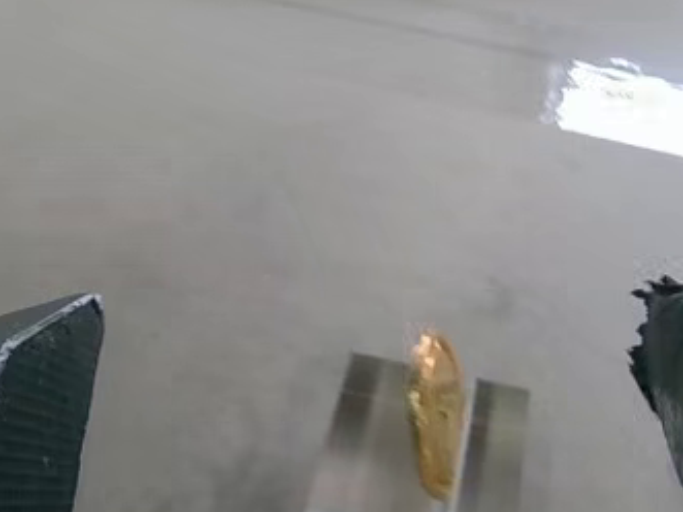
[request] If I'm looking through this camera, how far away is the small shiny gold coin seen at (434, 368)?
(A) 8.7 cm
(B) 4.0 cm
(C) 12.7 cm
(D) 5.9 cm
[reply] (C) 12.7 cm
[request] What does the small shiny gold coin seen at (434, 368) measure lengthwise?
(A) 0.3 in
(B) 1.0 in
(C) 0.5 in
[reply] (B) 1.0 in
